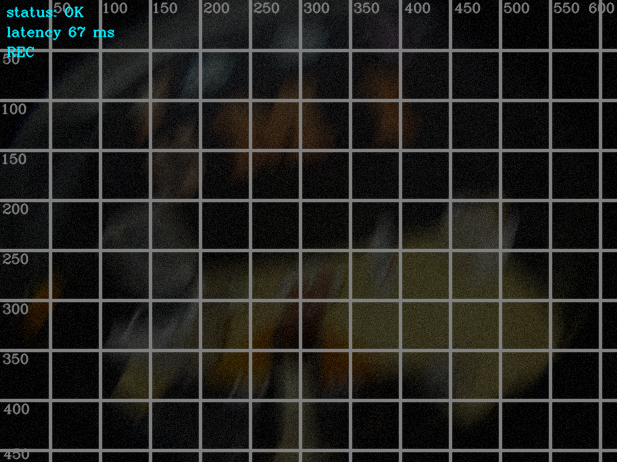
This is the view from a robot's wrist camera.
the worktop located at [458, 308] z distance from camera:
13.4 inches.
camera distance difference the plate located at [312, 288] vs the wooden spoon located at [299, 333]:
18.2 inches.
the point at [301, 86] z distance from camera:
20.8 inches.
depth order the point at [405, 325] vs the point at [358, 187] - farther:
The point at [358, 187].
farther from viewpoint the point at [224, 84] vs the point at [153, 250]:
The point at [224, 84].
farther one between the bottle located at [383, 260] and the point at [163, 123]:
The point at [163, 123].
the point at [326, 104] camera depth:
21.9 inches.
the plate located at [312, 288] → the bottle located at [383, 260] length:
9.3 inches.
